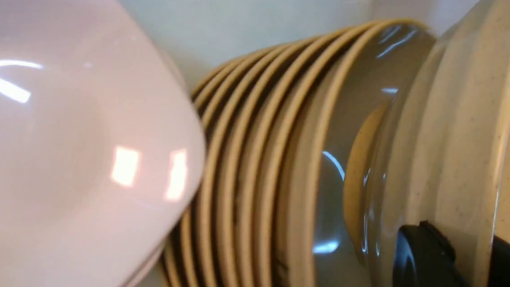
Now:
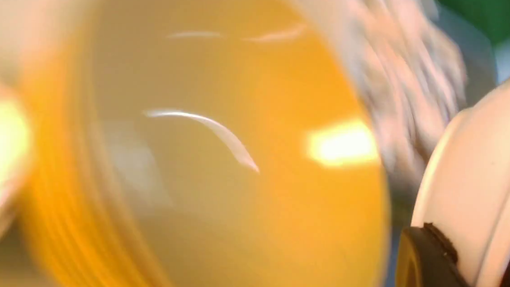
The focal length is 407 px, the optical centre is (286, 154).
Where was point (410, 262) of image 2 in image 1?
on the gripper
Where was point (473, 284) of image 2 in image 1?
on the gripper
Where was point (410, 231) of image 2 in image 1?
on the gripper
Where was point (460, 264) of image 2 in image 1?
on the gripper
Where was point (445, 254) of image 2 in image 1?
on the gripper
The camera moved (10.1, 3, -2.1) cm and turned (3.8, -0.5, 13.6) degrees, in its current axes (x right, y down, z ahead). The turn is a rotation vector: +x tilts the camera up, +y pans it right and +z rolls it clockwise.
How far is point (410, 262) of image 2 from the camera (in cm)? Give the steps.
Same point in image 1: it moves with the camera, so can't triangulate
Depth by eye ≈ 9.7 cm
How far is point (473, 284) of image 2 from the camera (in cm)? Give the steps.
Same point in image 1: it moves with the camera, so can't triangulate
Depth by eye ≈ 9.6 cm
